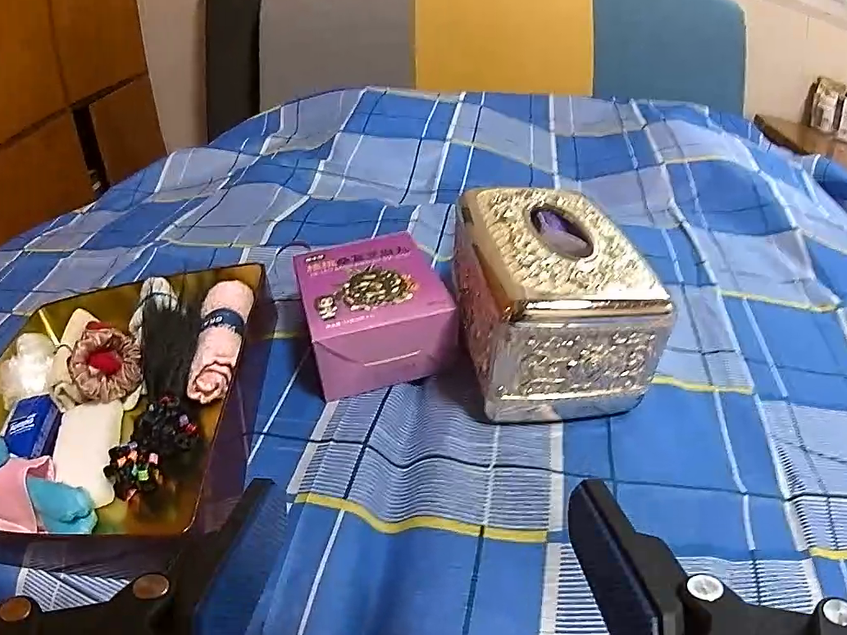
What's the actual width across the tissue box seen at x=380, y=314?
About 10.2 cm across.
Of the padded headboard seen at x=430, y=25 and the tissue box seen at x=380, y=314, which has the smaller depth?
The tissue box is closer.
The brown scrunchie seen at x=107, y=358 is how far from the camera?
About 34.1 cm.
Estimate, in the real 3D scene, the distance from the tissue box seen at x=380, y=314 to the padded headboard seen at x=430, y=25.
roughly 88.4 cm
